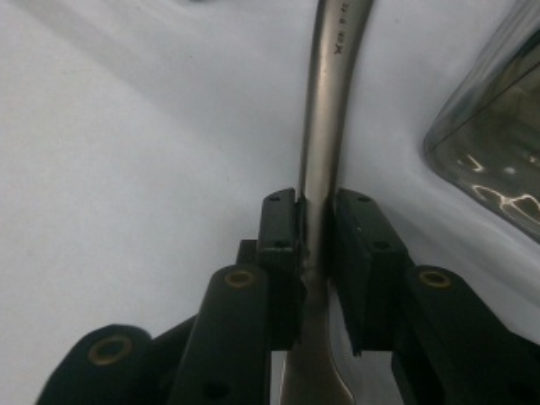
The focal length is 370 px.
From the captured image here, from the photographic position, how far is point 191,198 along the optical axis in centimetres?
11.5

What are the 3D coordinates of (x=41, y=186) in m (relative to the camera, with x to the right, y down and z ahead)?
(-0.073, -0.005, 0.118)

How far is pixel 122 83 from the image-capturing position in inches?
4.83

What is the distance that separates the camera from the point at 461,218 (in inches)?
4.33

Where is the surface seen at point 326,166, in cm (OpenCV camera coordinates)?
(1.5, -1.0, 9.8)

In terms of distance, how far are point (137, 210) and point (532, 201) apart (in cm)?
11.0

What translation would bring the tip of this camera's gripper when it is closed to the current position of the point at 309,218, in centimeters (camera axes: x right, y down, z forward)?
(-0.1, -0.2, -1.7)

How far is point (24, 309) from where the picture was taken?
0.369 feet

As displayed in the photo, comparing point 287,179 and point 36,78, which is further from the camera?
point 36,78

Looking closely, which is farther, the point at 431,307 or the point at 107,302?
the point at 107,302

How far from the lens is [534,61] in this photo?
60mm

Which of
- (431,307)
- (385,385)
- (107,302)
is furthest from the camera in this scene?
(107,302)

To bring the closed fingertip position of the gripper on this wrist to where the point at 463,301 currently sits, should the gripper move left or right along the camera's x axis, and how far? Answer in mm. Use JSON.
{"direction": "right", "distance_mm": 22}

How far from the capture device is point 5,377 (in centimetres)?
11.0

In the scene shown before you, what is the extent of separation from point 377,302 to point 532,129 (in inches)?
1.79

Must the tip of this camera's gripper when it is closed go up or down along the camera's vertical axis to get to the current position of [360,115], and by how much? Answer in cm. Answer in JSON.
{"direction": "up", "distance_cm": 3.3}

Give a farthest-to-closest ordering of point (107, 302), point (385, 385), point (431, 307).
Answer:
point (107, 302) → point (385, 385) → point (431, 307)

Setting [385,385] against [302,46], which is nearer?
[385,385]

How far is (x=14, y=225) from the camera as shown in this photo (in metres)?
0.117

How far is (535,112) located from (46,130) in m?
0.134

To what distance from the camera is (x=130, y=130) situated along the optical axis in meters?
0.120

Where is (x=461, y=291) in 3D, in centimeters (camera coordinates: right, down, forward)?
(3.5, 1.6, 6.5)

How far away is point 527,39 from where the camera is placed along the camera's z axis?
63 mm

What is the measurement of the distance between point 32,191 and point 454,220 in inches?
5.22

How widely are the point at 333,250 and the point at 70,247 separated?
0.081 metres

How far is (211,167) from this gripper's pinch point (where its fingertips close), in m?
0.035

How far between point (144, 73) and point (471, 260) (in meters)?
0.120
